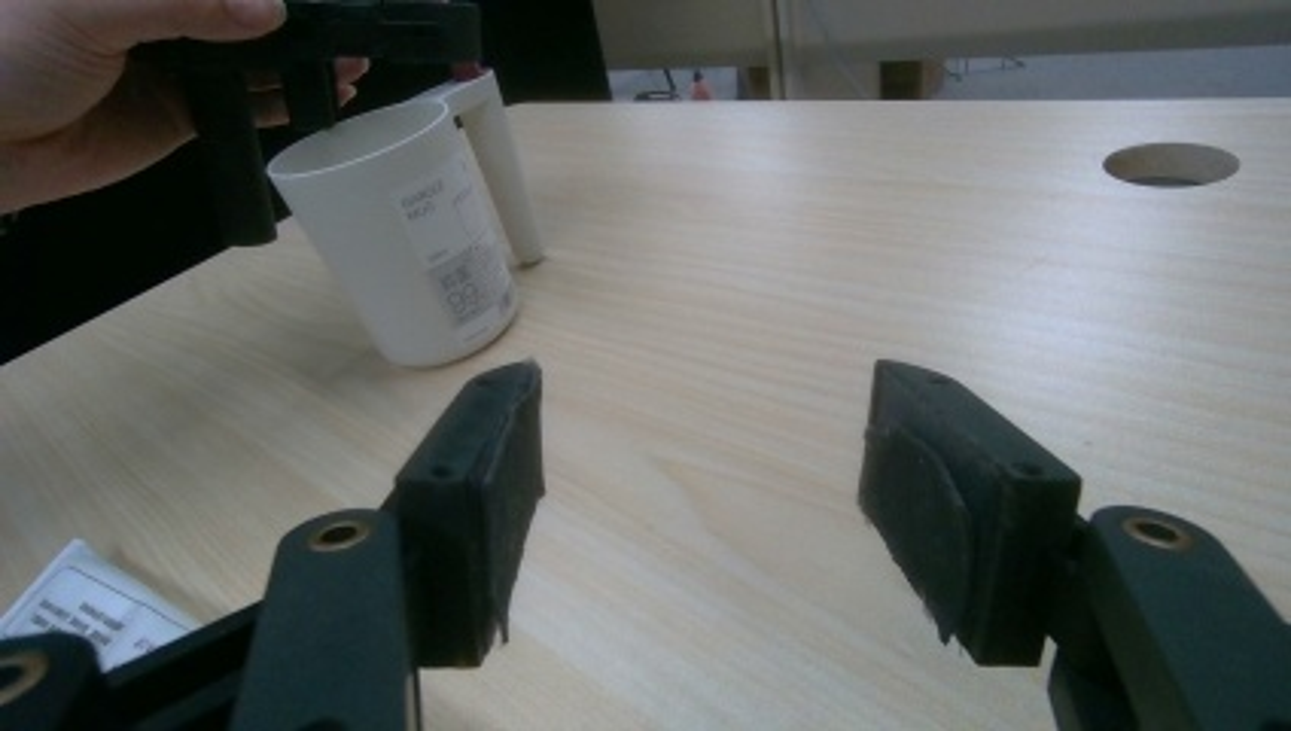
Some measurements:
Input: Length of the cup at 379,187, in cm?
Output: That's around 11.5 cm.
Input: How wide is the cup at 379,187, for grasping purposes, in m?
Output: Best guess: 0.069 m.
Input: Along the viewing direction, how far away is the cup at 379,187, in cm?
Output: 24.2 cm, roughly.
